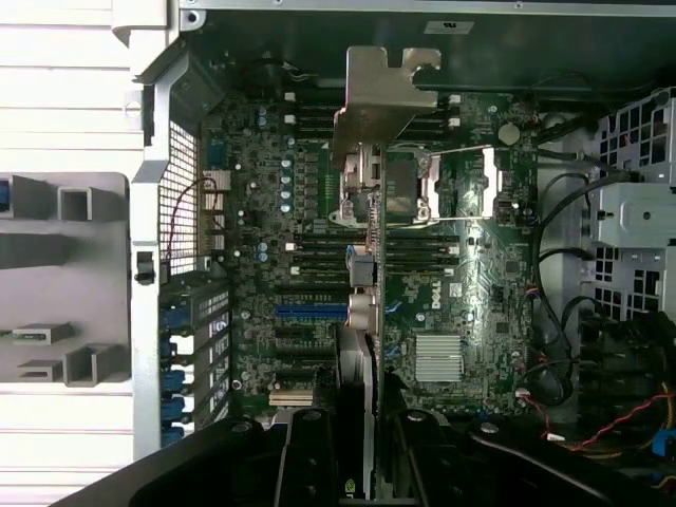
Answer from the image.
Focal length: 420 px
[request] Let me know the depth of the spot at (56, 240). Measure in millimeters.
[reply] 398 mm
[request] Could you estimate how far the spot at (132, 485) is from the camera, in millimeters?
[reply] 76 mm
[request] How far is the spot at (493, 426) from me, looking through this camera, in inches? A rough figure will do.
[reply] 4 in
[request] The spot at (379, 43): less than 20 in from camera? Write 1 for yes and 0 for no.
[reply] 1
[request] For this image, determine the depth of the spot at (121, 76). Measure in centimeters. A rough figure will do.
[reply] 40 cm
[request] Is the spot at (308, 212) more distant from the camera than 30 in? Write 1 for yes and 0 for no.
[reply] 0
